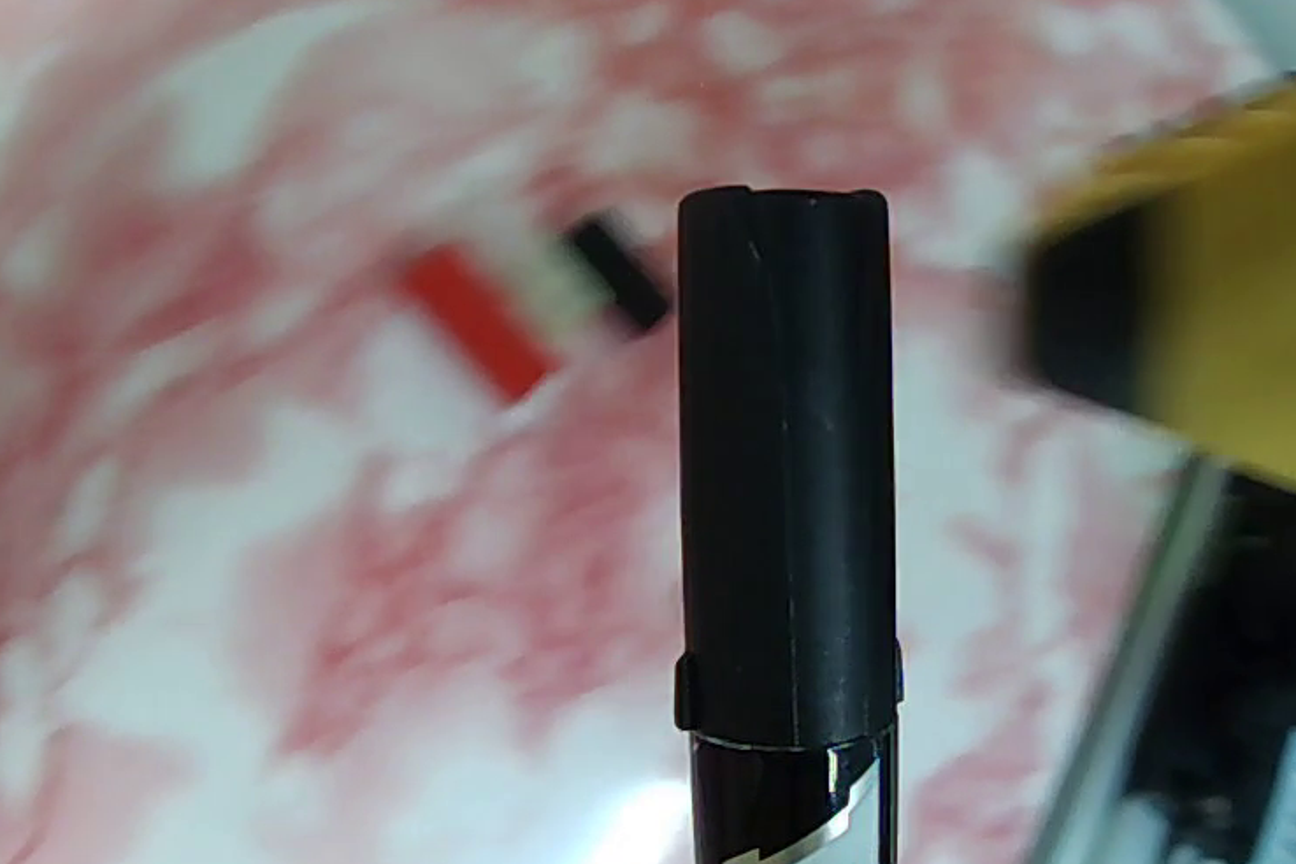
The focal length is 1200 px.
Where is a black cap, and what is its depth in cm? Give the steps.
Location: (784, 274)
Opposite edges: (787, 748), (789, 192)
Apparent span = sqrt((789 - 787)^2 + (748 - 192)^2) = 556 px
True span: about 3.7 cm
Distance = focal length * true span / apparent span = 1200 * 3.7 / 556 = 8.0 cm
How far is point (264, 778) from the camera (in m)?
0.207
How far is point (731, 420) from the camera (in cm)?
7.9
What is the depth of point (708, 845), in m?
0.080
